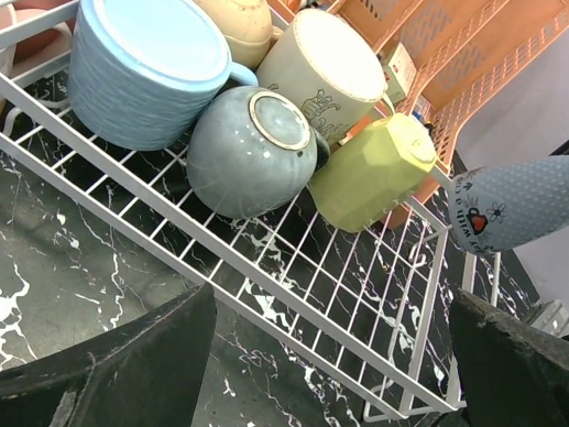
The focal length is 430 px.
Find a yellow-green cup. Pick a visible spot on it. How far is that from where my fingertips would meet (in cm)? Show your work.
Where the fingertips would meet: pixel (330, 296), depth ≈ 14.9 cm
Yellow-green cup: pixel (373, 171), depth ≈ 38.1 cm
Forward = object depth - fingertip depth = 38.1 - 14.9 = 23.2 cm
Right of the fingertips ≈ 3.5 cm
Down from the fingertips ≈ -8.1 cm
Straight-line distance = sqrt(forward^2 + right^2 + down^2) = sqrt(23.2^2 + 3.5^2 + (-8.1)^2) = 24.8 cm
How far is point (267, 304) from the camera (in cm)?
40.2
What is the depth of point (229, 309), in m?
0.38
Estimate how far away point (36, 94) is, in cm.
35.5
